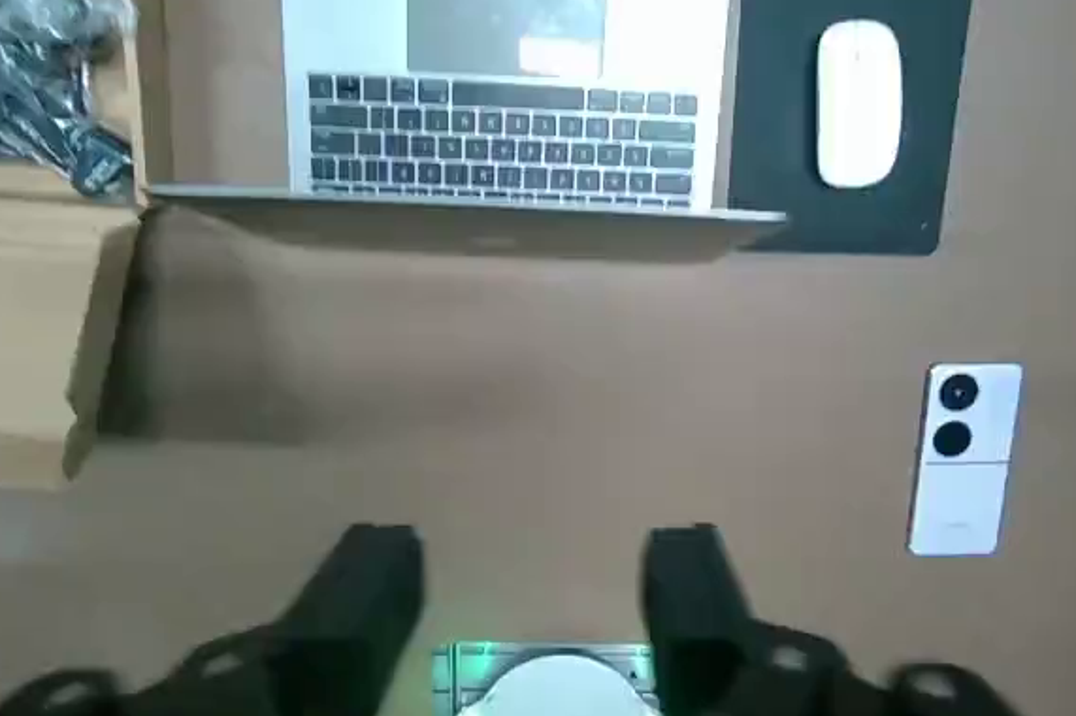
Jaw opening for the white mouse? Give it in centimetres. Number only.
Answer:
5.8
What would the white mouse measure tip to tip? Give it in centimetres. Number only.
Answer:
11.5
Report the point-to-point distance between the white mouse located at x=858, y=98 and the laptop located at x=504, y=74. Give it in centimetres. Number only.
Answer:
24.7
